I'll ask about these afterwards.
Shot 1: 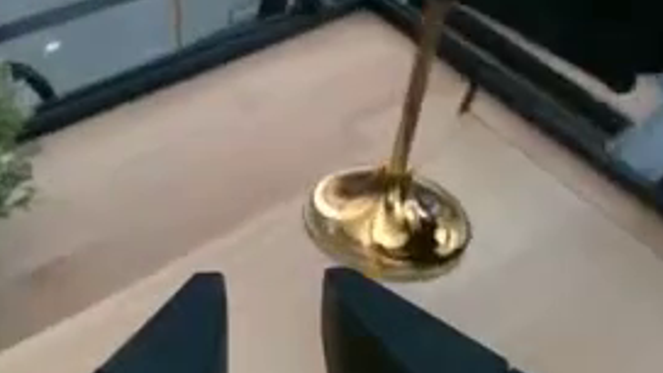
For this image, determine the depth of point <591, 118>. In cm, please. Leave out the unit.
79.4
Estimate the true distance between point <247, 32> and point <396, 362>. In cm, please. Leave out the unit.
71.1
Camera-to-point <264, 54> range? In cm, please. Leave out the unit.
76.6
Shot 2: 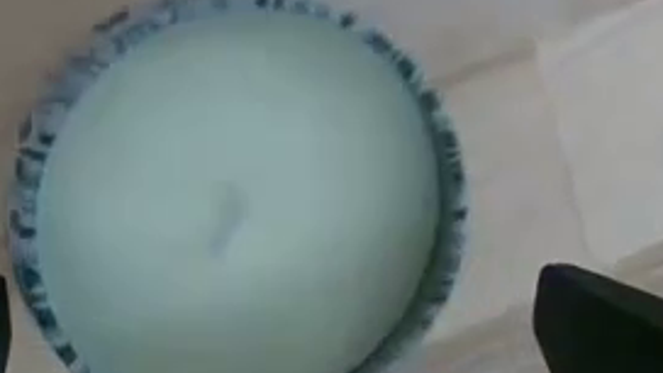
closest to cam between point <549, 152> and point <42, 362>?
point <42, 362>
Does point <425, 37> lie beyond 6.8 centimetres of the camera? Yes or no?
Yes.
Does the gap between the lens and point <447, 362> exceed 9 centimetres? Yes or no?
Yes.
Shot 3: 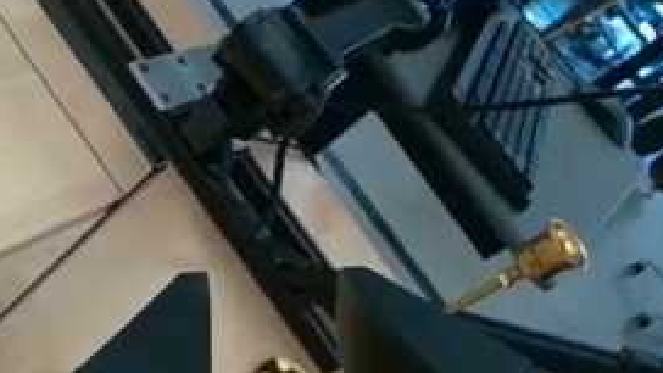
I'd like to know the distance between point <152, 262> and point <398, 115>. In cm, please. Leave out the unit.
42.0
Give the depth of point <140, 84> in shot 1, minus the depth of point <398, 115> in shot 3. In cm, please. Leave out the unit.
-23.9
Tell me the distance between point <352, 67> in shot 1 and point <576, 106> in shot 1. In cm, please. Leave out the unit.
21.6
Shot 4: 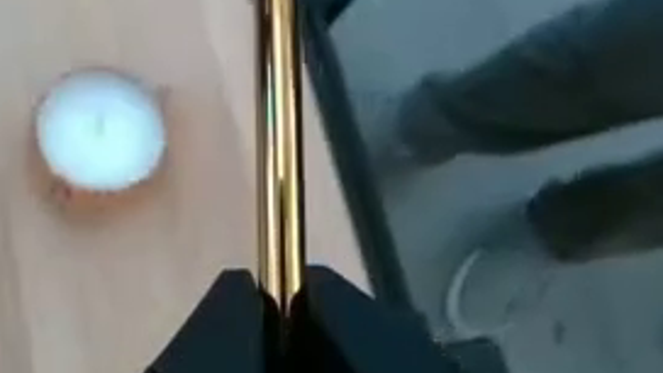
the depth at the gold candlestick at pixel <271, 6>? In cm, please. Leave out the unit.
9.7
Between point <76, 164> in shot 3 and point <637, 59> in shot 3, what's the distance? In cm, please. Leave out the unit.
353.2
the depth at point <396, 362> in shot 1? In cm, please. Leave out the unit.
7.9
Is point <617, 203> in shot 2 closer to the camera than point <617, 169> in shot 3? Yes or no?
Yes.
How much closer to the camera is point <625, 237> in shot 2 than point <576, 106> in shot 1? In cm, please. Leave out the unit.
64.0
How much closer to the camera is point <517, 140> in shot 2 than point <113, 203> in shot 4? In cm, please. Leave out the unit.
20.0
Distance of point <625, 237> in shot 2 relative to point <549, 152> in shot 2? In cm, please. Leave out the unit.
2.4
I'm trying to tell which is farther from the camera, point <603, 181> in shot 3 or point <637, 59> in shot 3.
point <637, 59> in shot 3
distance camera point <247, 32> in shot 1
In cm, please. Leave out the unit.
76.4
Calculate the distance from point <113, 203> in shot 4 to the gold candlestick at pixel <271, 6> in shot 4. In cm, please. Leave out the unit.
27.2
